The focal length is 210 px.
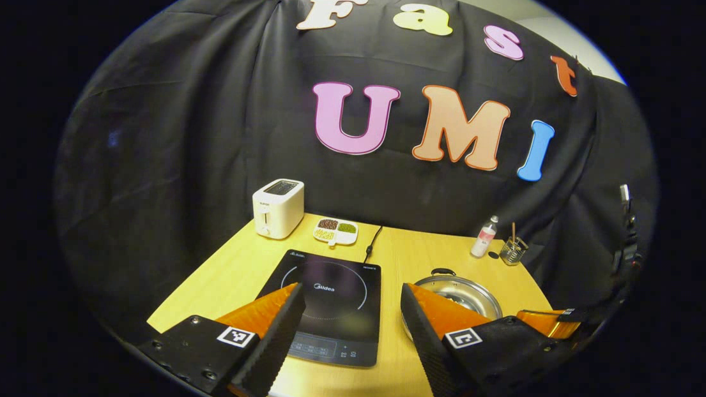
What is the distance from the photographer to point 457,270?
569 millimetres

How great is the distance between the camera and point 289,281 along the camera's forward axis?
1.319ft

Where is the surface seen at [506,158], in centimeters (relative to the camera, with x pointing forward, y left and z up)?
(61.6, -59.9, 17.8)

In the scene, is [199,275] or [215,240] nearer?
[199,275]

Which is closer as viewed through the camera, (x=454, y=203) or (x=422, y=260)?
(x=422, y=260)

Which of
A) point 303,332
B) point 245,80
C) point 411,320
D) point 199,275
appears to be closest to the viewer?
point 411,320

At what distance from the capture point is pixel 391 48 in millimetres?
532

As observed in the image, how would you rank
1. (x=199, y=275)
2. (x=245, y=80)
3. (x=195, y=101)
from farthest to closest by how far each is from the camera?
(x=245, y=80)
(x=195, y=101)
(x=199, y=275)

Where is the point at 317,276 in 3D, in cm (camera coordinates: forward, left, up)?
(43.3, 8.1, -20.4)

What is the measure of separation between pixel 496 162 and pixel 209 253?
128.5cm

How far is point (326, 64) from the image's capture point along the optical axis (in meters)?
0.58

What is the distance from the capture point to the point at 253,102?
25.48 inches

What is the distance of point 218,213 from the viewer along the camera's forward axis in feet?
2.39

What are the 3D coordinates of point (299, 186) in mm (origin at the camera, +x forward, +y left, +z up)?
(702, 189, 50)

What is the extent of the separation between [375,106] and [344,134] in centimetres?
15.4

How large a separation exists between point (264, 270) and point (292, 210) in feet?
0.80

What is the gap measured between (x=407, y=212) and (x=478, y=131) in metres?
0.45

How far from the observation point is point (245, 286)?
1.304 feet

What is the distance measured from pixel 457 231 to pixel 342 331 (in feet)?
2.20

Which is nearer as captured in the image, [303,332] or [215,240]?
[303,332]

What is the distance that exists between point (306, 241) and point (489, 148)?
2.463 ft

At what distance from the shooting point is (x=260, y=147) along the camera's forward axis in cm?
71.0

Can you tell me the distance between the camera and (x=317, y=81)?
1.997ft
